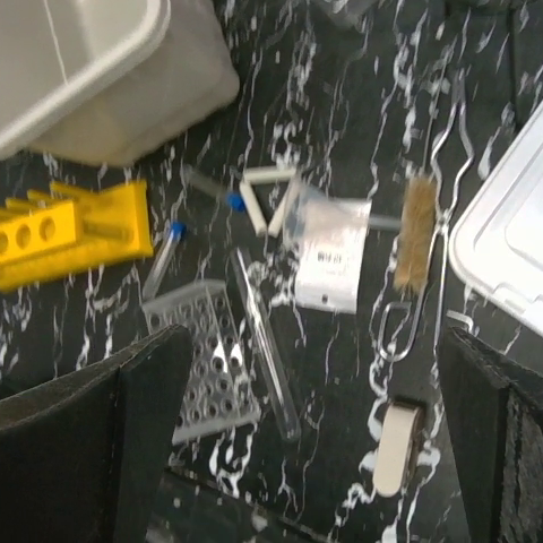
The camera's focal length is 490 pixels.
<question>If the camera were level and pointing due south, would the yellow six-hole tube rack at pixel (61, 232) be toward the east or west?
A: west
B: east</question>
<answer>B: east</answer>
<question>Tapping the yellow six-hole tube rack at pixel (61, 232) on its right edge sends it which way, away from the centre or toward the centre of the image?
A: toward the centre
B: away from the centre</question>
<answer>B: away from the centre</answer>
